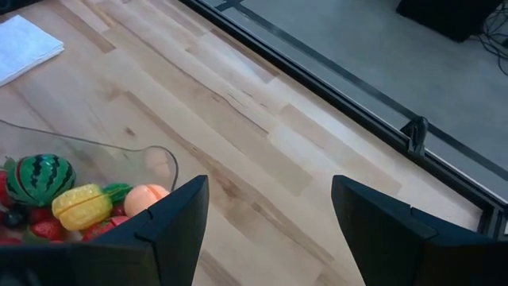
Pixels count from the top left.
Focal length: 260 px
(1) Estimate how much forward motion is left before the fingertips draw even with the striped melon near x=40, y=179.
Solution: 5.9 inches along the approach axis.
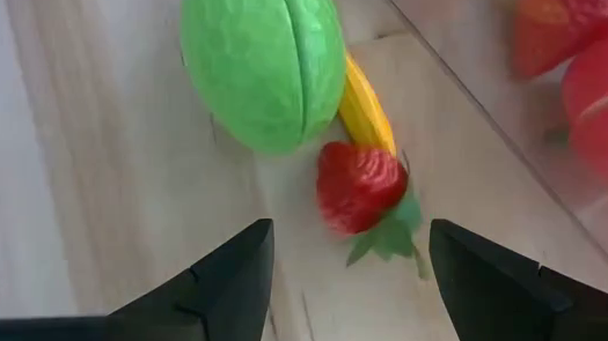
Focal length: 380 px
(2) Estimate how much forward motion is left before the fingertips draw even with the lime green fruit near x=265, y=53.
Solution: 0.4 inches along the approach axis.
